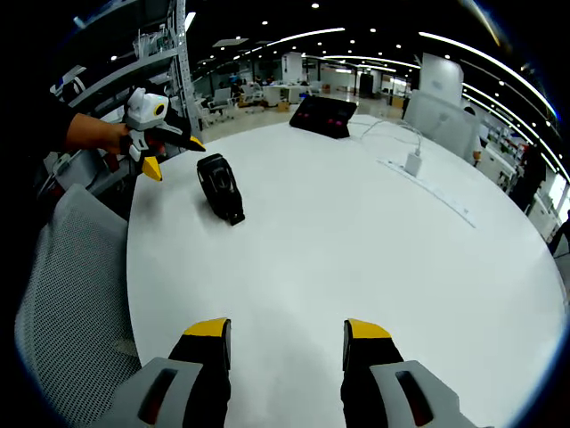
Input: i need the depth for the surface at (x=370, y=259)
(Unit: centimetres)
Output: Its depth is about 22.0 cm.
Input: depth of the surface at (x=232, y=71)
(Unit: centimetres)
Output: Looks like 371.3 cm.
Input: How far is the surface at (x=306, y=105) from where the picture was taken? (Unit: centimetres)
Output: The depth is 59.7 cm.
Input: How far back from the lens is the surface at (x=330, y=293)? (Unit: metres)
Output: Estimated at 0.192 m.
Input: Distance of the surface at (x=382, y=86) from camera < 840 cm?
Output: yes
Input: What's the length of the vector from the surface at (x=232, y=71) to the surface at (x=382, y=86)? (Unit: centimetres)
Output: Roughly 439.5 cm in a straight line.
